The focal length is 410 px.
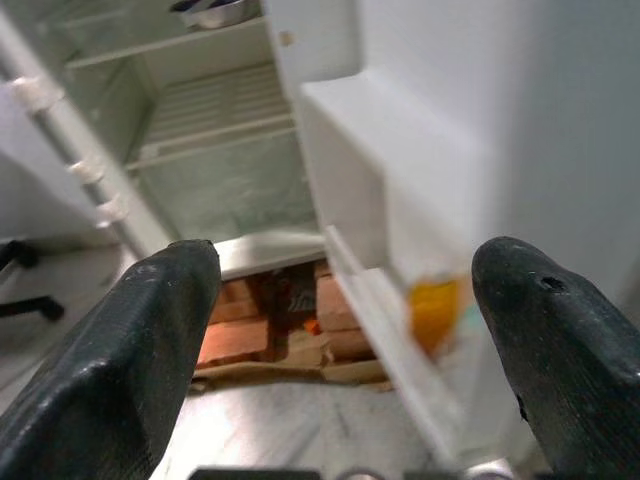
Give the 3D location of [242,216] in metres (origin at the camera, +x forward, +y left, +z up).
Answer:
(0.829, 0.159, 0.045)

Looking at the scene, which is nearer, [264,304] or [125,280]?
[125,280]

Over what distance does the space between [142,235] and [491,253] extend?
28.75 inches

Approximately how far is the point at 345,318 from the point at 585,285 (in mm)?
706

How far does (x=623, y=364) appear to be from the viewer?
2.29 inches

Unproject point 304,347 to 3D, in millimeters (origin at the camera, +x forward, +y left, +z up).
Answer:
(917, 36, -247)

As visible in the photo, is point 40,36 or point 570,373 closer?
point 570,373

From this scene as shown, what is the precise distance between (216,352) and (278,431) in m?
0.21

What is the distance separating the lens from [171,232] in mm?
818

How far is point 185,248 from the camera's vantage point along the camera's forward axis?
0.09 m

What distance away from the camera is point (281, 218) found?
0.85 metres

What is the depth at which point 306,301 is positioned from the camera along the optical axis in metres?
0.99

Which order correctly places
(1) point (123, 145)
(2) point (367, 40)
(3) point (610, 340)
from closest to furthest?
(3) point (610, 340), (2) point (367, 40), (1) point (123, 145)

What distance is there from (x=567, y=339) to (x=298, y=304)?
0.94 metres

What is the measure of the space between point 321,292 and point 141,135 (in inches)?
17.41

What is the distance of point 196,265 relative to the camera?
87 mm

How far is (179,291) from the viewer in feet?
0.25

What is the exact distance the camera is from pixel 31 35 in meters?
0.53

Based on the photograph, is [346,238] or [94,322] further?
[346,238]

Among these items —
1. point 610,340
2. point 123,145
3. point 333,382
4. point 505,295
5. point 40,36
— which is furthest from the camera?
point 333,382

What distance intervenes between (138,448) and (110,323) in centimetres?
2.1

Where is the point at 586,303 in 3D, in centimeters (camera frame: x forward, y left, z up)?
(6.8, -4.5, -1.1)

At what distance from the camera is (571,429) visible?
67mm
